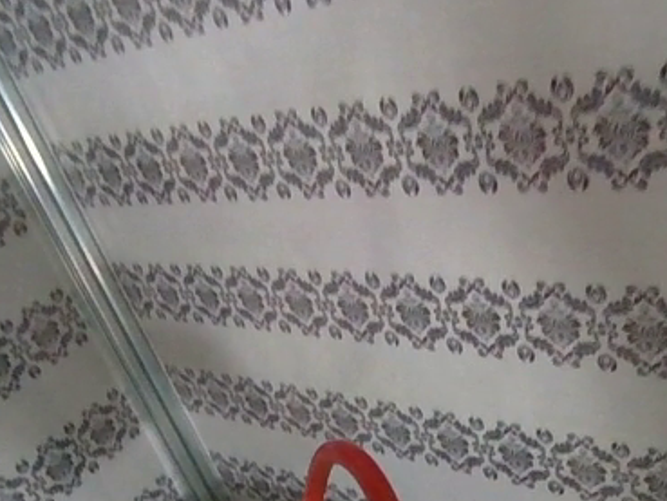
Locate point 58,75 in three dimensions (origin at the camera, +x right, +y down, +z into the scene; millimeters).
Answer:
(-243, -155, 657)

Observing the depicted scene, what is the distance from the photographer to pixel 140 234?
2.343 feet

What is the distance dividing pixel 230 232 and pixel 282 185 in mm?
91

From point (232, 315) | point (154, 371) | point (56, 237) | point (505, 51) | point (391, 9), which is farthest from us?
point (154, 371)

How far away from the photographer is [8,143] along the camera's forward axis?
71.6cm

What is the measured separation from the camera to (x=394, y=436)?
643 mm

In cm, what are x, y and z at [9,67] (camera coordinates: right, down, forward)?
(-30.3, -17.1, 69.8)

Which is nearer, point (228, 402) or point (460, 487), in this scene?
point (460, 487)

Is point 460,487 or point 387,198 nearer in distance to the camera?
point 387,198

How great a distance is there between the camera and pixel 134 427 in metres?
0.84

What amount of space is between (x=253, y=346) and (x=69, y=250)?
22.6 cm

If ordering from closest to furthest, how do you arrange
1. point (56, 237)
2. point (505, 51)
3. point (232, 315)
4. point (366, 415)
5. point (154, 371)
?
point (505, 51) → point (366, 415) → point (232, 315) → point (56, 237) → point (154, 371)

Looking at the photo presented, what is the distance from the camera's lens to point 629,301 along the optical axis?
0.43 m

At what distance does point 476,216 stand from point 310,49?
0.513ft

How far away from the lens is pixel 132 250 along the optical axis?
737 millimetres

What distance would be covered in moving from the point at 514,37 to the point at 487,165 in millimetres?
83

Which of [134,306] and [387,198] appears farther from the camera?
[134,306]

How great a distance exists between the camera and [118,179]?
0.69 metres

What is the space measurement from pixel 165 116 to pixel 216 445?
0.43m

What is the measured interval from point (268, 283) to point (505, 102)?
295 millimetres

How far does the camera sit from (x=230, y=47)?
0.52m

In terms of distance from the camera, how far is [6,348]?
0.73 m

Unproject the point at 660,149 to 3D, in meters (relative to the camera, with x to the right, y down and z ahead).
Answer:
(0.177, -0.055, 0.375)
